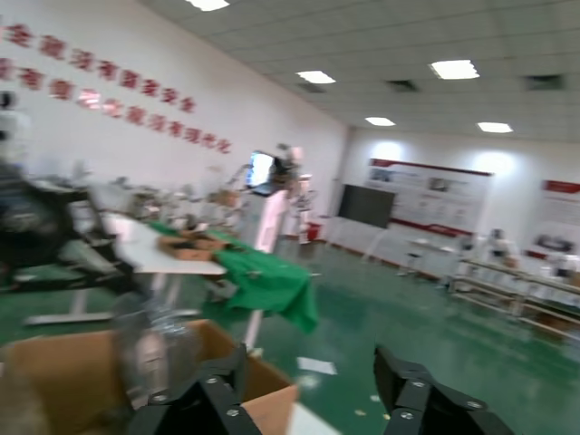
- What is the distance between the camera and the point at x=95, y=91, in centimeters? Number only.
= 506.5
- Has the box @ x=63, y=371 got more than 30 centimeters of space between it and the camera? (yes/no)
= yes
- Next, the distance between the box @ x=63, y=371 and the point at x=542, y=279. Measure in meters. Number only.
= 6.240
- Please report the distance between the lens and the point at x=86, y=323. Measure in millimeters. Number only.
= 2296
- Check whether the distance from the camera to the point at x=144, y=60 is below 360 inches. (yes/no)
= yes
